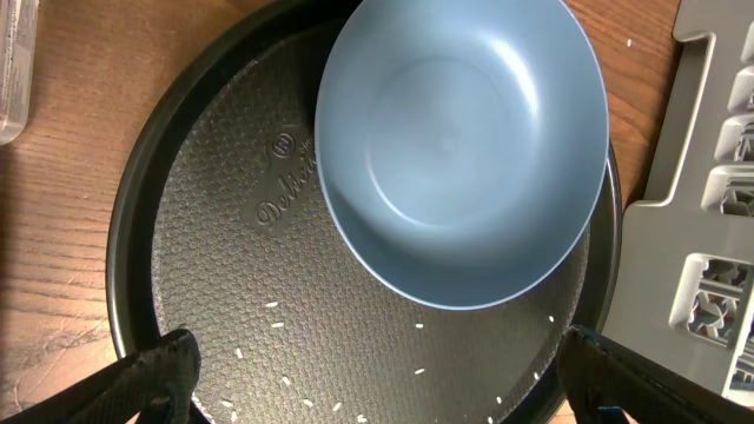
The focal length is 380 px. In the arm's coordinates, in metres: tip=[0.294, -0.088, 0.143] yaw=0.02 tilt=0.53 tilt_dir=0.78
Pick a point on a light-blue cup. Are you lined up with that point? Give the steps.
Light-blue cup: at (462, 125)
Where the gripper would land: (281, 244)
Offset right in the image ≈ 0.124 m
Offset up in the image ≈ 0.078 m
Image right, in the arm's axes = (cos(yaw), sin(yaw)) = (cos(0.02), sin(0.02)) = (1.000, 0.020)
Image up, in the arm's axes = (-sin(yaw), cos(yaw)) = (-0.020, 1.000)
Move = offset right * image right + offset up * image up = 0.124 * (1.000, 0.020) + 0.078 * (-0.020, 1.000) = (0.122, 0.080) m
Target = tip + move = (0.294, -0.088) + (0.122, 0.080) = (0.416, -0.008) m
Distance to move = sqrt(0.122^2 + 0.080^2) = 0.146 m
Lined up (within 0.02 m)? 0.146 >= 0.02, so no
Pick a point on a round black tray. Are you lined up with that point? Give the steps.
Round black tray: at (156, 148)
Where the gripper would land: (281, 244)
Offset right in the image ≈ -0.063 m
Offset up in the image ≈ 0.055 m
Image right, in the arm's axes = (cos(yaw), sin(yaw)) = (cos(0.02), sin(0.02)) = (1.000, 0.020)
Image up, in the arm's axes = (-sin(yaw), cos(yaw)) = (-0.020, 1.000)
Move = offset right * image right + offset up * image up = -0.063 * (1.000, 0.020) + 0.055 * (-0.020, 1.000) = (-0.064, 0.054) m
Target = tip + move = (0.294, -0.088) + (-0.064, 0.054) = (0.230, -0.034) m
Distance to move = sqrt((-0.064)^2 + 0.054^2) = 0.084 m
Lined up (within 0.02 m)? 0.084 >= 0.02, so no
